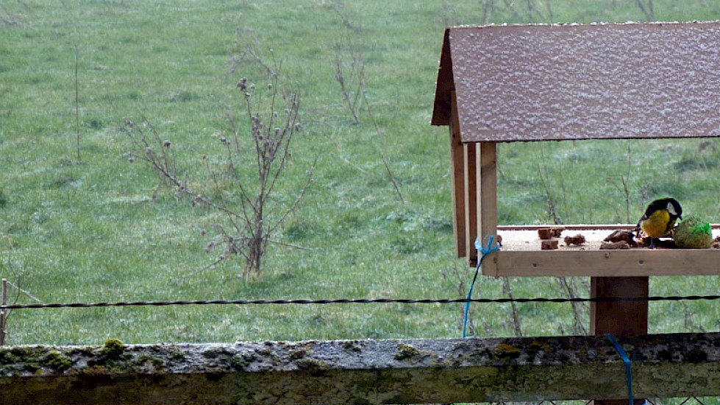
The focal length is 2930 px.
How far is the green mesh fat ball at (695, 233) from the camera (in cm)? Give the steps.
Edges: (672, 236), (713, 236)
Physical span ≈ 7.0 cm
Span in pixels = 713 - 672 = 41 px
Distance from the camera = focal length * physical span / span in pixels = 2930 * 7.0 / 41 = 500.2 cm
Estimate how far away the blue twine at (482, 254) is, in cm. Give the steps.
Edges: (497, 241), (462, 337)
Physical span ≈ 17.4 cm
Span in pixels = sqrt((497 - 462)^2 + (337 - 241)^2) = 102 px
Distance from the camera = focal length * physical span / span in pixels = 2930 * 17.4 / 102 = 499.8 cm
